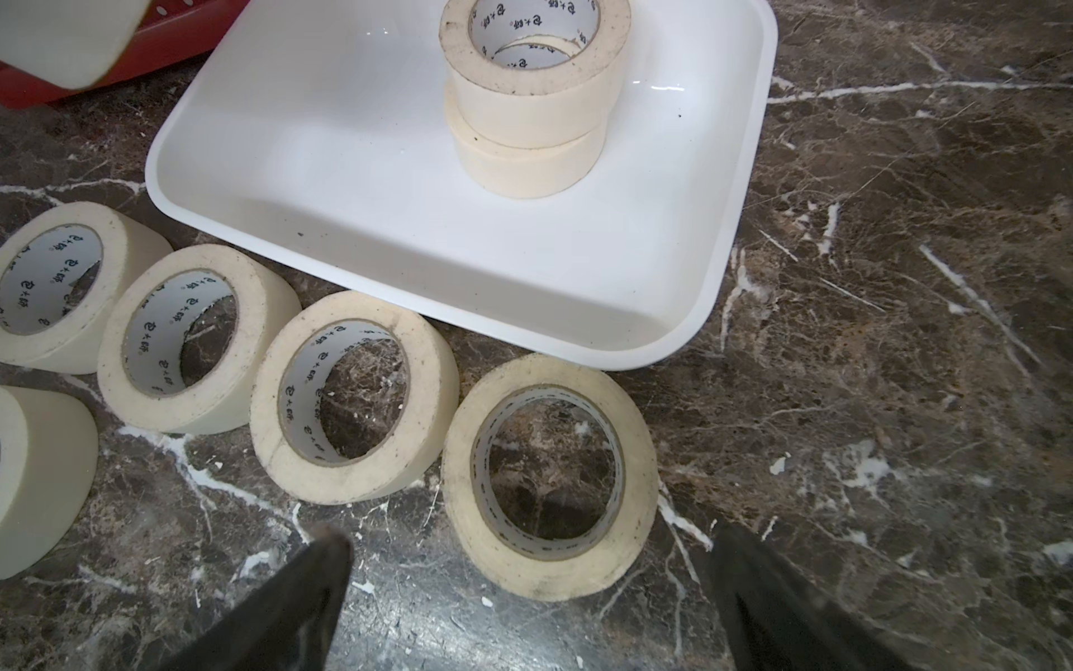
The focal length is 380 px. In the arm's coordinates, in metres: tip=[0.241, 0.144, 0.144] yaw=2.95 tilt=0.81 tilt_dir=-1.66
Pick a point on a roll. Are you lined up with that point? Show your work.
Roll: pixel (95, 234)
Spot straight below the gripper: (559, 506)
Gap right in the image ≈ -0.336 m
Gap up in the image ≈ 0.165 m
Image right, in the arm's axes = (cos(yaw), sin(yaw)) = (cos(2.95), sin(2.95)) = (-0.982, 0.190)
Image up, in the arm's axes = (-sin(yaw), cos(yaw)) = (-0.190, -0.982)
Move = gap right · image right + gap up · image up = -0.336 · (-0.982, 0.190) + 0.165 · (-0.190, -0.982) = (0.299, -0.226) m
Target = tip + move = (0.241, 0.144) + (0.299, -0.226) = (0.540, -0.082) m
Distance to move = √(0.299² + (-0.226)²) = 0.375 m
Lined up (within 0.02 m)? 0.375 ≥ 0.02, so no
